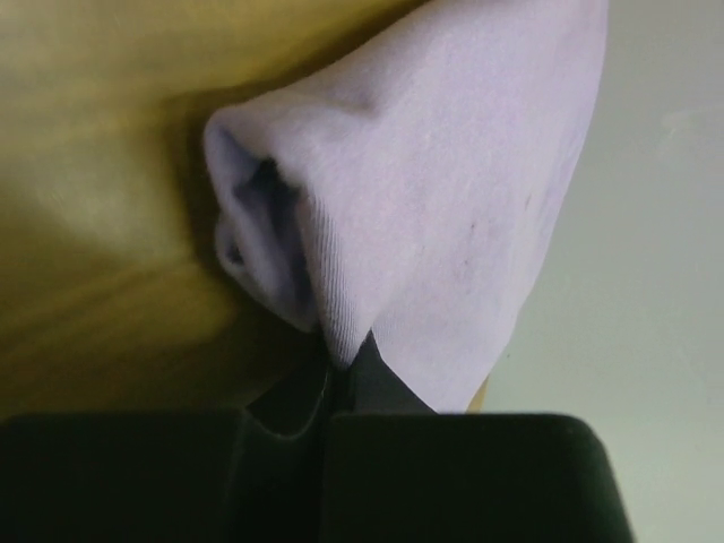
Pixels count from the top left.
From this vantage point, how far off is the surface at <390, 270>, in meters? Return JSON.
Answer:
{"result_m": 0.135}
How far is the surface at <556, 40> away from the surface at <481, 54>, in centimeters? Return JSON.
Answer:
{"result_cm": 9.3}
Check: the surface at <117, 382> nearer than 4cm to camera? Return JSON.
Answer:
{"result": false}
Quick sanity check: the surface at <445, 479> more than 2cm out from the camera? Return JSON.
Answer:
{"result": true}
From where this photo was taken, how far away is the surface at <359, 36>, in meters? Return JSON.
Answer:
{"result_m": 0.121}
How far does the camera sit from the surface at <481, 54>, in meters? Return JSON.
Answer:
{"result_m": 0.150}
